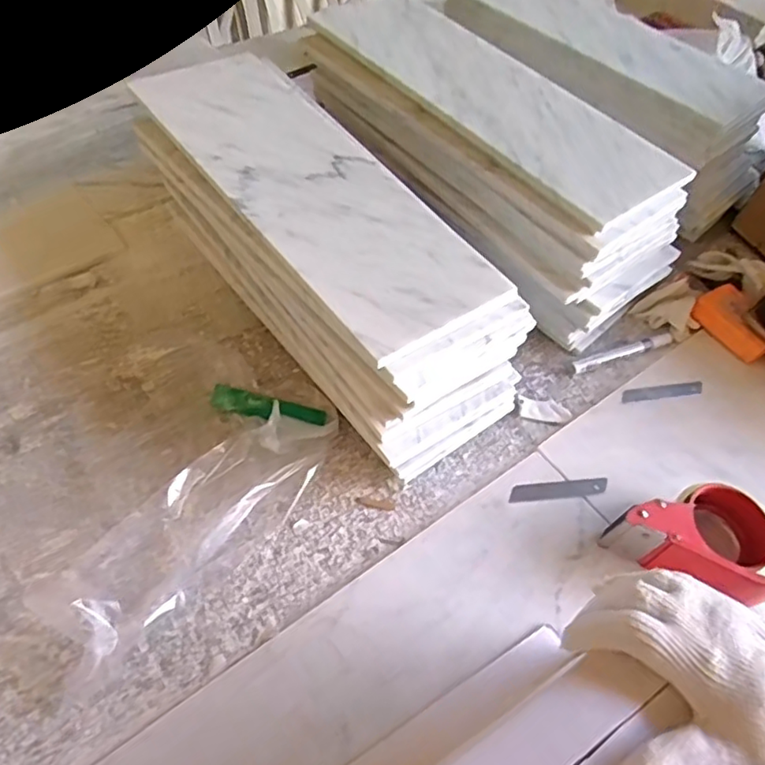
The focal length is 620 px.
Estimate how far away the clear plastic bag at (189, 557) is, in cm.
53.8
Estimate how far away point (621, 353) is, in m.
0.705
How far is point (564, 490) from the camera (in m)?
0.593
